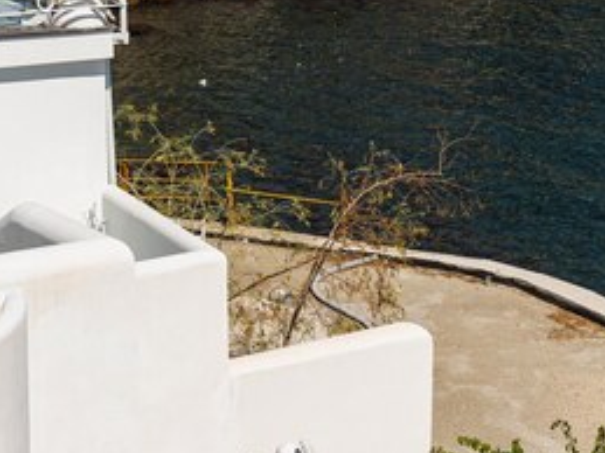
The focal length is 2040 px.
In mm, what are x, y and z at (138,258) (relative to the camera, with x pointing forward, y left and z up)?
(14457, 1158, -222)

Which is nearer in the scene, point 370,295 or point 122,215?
point 122,215

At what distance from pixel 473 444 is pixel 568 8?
37.1m

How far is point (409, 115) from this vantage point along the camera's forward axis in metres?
41.1

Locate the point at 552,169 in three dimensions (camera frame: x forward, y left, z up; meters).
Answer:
(36.94, -4.54, 1.04)

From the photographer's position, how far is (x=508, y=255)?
31.8 metres

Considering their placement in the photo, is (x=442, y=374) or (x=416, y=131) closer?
(x=442, y=374)

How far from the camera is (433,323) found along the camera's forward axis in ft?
73.0

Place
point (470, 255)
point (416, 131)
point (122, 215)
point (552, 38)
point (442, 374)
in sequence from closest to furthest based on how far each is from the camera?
point (122, 215) → point (442, 374) → point (470, 255) → point (416, 131) → point (552, 38)

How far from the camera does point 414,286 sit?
2334cm

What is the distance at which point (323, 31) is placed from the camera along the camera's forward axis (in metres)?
47.2

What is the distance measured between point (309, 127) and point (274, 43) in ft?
22.3

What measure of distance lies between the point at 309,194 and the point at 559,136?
22.7 feet

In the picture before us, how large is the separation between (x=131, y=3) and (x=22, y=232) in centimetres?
3671

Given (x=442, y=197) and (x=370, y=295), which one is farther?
(x=442, y=197)

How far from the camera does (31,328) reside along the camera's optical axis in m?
12.3

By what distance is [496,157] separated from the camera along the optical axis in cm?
3803

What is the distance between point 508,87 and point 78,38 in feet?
96.7

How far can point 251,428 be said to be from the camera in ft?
46.6

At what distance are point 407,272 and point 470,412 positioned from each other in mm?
4134

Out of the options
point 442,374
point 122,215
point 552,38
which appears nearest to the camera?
point 122,215

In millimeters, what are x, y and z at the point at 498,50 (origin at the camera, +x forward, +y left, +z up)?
(46553, -4500, 4041)

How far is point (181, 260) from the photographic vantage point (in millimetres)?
13274
